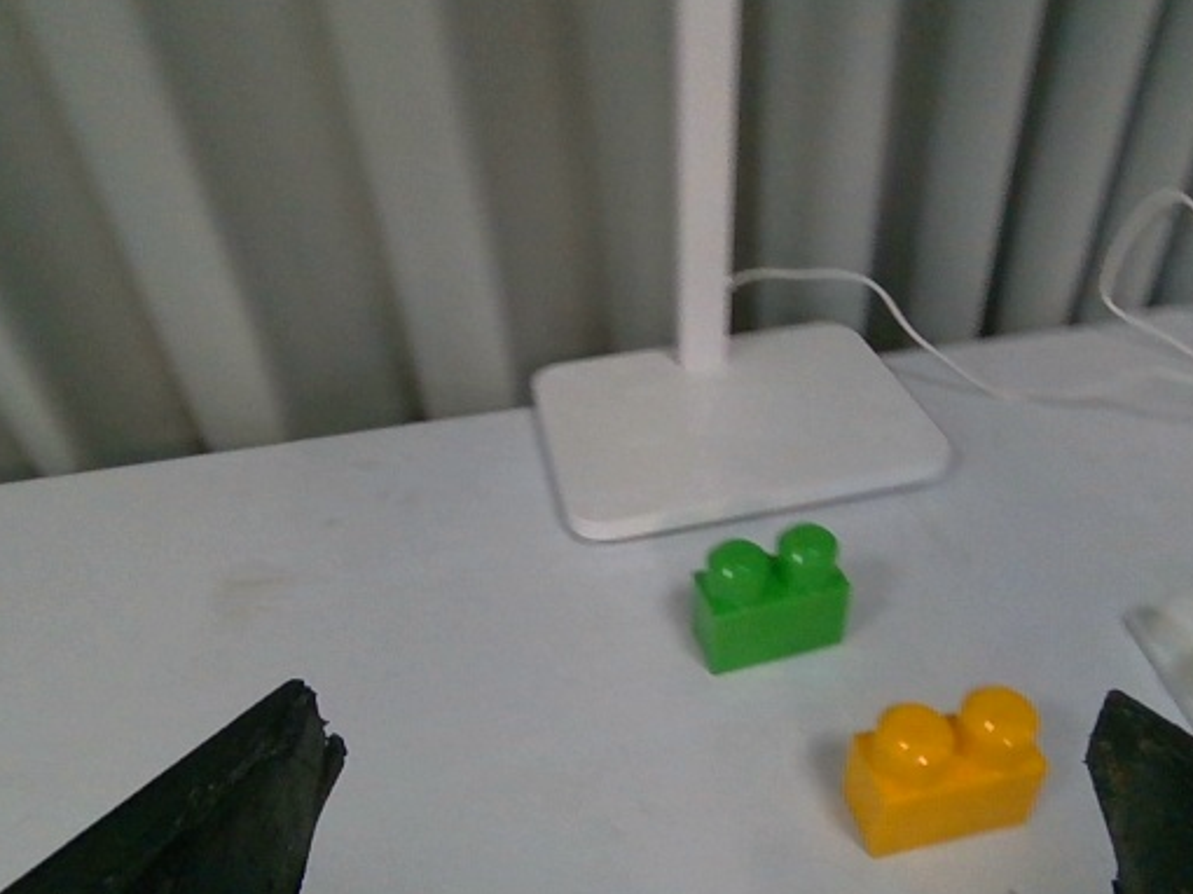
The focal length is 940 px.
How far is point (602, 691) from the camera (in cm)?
42.8
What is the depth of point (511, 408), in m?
0.655
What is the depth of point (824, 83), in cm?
56.0
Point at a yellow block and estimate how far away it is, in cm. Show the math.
Location: (948, 768)
Opposite edges: (843, 791), (1039, 745)
Span in pixels = sqrt((1039 - 843)^2 + (791 - 745)^2) = 201 px
Physical span: about 7.3 cm
Depth = focal length * physical span / span in pixels = 940 * 7.3 / 201 = 34.1 cm
